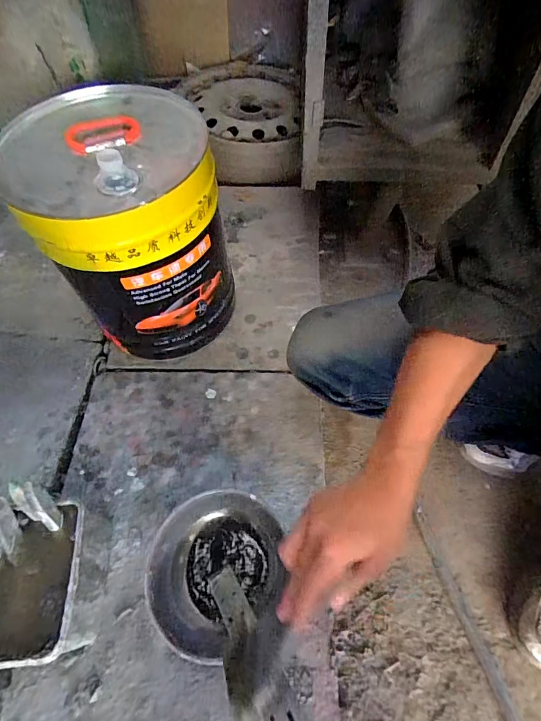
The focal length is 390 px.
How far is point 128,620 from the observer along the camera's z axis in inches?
20.28

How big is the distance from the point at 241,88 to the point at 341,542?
3.400 ft

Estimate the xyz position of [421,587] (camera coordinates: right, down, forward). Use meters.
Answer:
(0.224, 0.333, 0.592)

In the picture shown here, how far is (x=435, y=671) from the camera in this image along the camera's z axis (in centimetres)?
54.1

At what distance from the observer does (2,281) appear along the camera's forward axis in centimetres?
79.2

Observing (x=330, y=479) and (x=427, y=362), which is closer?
(x=427, y=362)

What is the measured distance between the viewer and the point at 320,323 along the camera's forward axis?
50.3 cm

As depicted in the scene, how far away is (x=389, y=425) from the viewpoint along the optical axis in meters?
0.373

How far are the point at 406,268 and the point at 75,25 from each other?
753mm

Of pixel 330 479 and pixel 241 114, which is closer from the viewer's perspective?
pixel 330 479

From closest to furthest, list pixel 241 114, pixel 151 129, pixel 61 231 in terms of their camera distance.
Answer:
pixel 61 231 < pixel 151 129 < pixel 241 114

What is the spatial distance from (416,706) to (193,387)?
0.532 meters

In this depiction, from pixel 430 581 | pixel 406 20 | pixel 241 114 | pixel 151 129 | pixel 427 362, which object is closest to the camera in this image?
pixel 427 362

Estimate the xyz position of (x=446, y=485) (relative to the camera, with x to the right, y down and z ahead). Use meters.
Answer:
(0.290, 0.203, 0.647)

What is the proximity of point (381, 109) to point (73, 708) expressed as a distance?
1002mm

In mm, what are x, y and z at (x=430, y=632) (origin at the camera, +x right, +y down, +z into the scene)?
(225, 378, 565)

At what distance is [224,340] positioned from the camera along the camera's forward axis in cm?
72.1

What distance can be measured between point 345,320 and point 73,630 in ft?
1.496

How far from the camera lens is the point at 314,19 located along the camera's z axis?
1.657ft

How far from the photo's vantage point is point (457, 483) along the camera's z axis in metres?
0.648

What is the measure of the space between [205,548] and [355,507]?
277 mm

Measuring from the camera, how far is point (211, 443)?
24.71 inches
